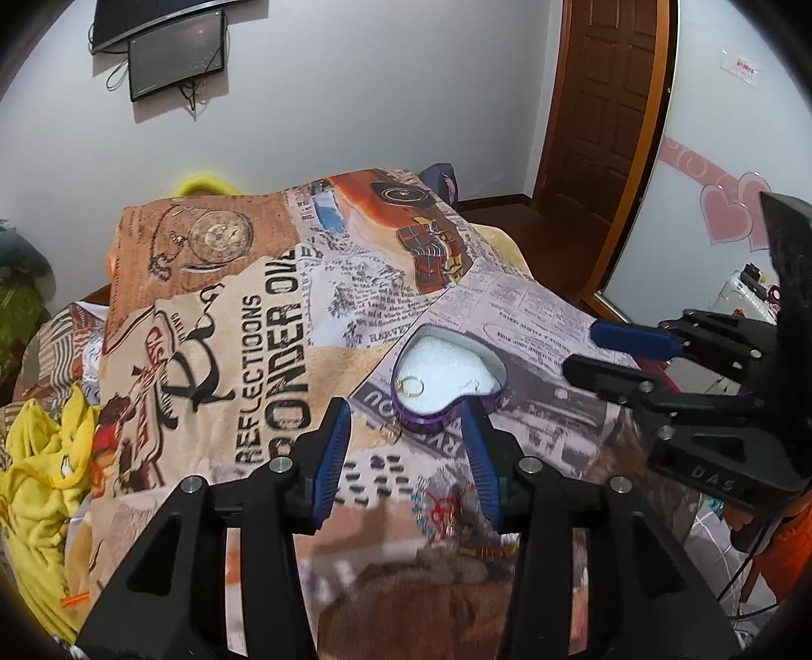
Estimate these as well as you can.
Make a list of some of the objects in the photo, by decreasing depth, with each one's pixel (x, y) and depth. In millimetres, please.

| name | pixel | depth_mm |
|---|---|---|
| gold ring | [391, 430] | 252 |
| purple heart-shaped box | [434, 422] | 236 |

